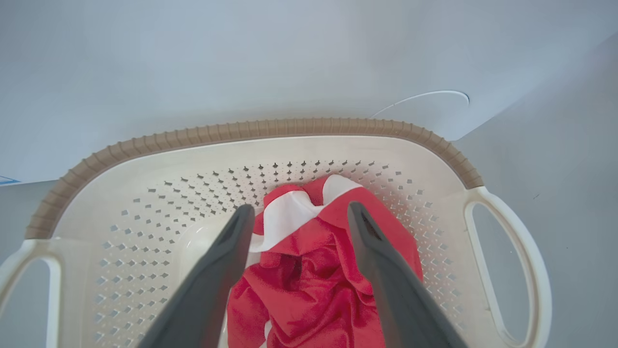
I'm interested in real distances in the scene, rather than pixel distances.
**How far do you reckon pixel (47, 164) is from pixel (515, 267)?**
57 cm

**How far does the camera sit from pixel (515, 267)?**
36 cm

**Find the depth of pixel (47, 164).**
16 cm

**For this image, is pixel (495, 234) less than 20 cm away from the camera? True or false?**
False

